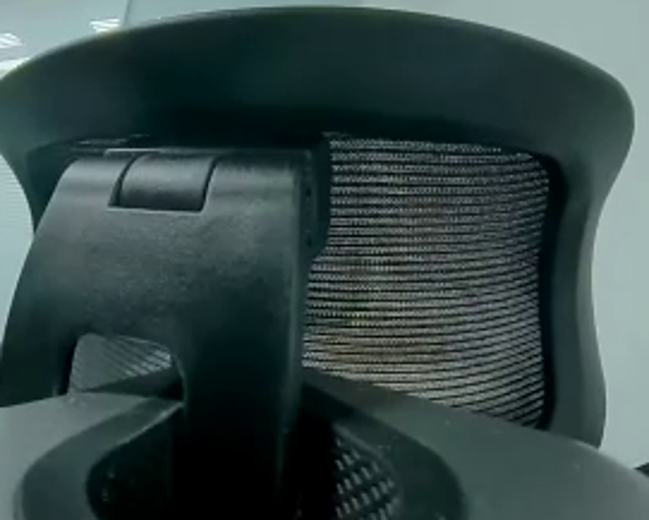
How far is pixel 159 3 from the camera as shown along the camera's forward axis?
3.989ft

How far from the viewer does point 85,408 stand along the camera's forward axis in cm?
7.3

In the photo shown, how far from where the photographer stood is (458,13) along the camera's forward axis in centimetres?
104.9

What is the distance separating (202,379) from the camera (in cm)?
8.0

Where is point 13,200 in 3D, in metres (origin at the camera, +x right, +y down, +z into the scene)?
(-1.373, -0.204, 1.236)

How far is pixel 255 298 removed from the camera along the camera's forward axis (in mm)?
81

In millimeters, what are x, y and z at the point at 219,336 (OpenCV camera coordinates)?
(-23, 18, 80)

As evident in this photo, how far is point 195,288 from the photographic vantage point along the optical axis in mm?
80

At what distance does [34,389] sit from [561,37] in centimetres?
93.7

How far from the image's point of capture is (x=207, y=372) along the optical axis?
0.080 meters

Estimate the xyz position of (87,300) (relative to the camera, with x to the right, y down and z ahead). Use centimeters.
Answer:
(-5.7, 1.2, 7.8)

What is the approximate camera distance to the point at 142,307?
0.079 metres

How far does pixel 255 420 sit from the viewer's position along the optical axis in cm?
8.2
